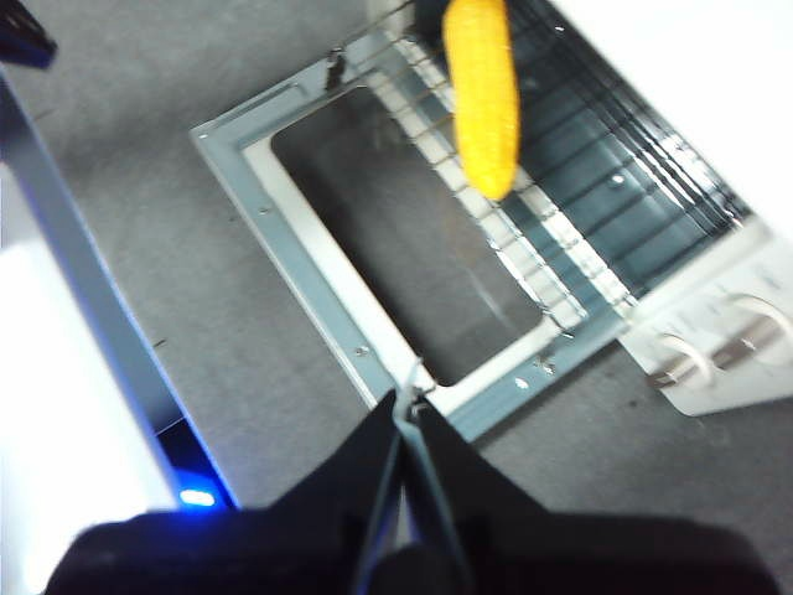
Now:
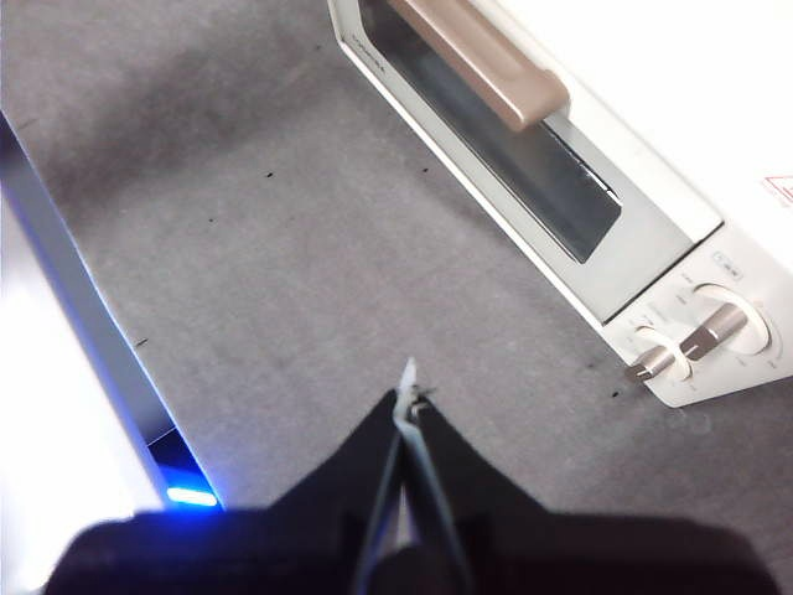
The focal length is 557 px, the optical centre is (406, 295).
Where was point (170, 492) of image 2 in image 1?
[183, 494]
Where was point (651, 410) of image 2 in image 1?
[669, 421]
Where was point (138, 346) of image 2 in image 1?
[156, 346]
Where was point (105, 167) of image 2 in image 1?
[124, 162]
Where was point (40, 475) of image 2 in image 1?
[53, 473]
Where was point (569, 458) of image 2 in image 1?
[589, 468]
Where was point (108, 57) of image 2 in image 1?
[128, 50]
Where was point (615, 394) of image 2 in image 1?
[633, 404]
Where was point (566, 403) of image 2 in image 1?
[587, 413]
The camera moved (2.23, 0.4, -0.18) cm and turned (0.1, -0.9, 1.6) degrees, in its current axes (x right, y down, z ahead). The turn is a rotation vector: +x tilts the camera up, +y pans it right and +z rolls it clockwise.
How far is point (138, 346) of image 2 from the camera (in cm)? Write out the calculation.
Match in image 1: (156, 346)
Lens distortion: small
Corrected for the turn = (156, 346) rotated by (-0.1, 0.9, -1.6) degrees = (168, 353)
Shift in x = 168 - 138 = 30 px
Pixels from centre = 168 - 406 = -238 px
Depth = (focal length * move right - pixels from centre * move ahead) / shift = (557 * 2.23 - (-238) * (-0.18)) / 30 = (1242.11 - 42.84) / 30 = 1199.27 / 30 = 40.0 cm
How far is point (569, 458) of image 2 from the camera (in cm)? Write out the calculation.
Match in image 1: (589, 468)
Lens distortion: small
Corrected for the turn = (589, 468) rotated by (-0.1, 0.9, -1.6) degrees = (604, 465)
Shift in x = 604 - 569 = 35 px
Pixels from centre = 604 - 406 = 198 px
Depth = (focal length * move right - pixels from centre * move ahead) / shift = (557 * 2.23 - 198 * (-0.18)) / 35 = (1242.11 - (-35.64)) / 35 = 1277.75 / 35 = 36.5 cm
